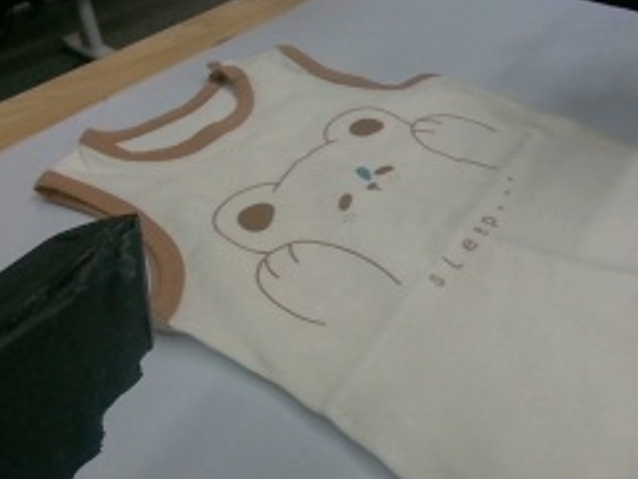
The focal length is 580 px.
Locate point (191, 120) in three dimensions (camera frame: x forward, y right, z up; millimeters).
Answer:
(406, -87, 83)

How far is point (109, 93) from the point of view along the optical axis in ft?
1.59

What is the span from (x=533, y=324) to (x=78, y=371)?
23.1 cm

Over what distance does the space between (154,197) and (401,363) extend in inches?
7.08

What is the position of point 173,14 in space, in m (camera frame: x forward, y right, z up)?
(2.118, -0.523, 0.819)

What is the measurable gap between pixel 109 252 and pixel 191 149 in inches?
12.20

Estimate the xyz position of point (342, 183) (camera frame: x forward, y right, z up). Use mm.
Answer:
(346, 15, 34)

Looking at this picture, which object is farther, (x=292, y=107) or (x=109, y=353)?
(x=292, y=107)

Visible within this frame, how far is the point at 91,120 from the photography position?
41.3cm

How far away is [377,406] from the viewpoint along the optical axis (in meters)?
0.24

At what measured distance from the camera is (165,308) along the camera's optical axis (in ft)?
0.92

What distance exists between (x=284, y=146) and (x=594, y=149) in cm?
20.3

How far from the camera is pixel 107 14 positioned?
2127 millimetres

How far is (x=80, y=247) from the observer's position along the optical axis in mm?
79

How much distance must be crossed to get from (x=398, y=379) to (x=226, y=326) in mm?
83

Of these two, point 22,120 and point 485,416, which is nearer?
point 485,416

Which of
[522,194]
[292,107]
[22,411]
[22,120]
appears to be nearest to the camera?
[22,411]

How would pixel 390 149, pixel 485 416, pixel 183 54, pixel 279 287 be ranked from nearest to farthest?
pixel 485 416
pixel 279 287
pixel 390 149
pixel 183 54

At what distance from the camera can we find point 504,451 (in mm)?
220

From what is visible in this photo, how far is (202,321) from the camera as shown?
10.86 inches

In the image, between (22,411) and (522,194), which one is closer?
(22,411)

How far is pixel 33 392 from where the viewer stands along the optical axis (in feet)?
0.22

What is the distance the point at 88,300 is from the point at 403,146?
12.49 inches
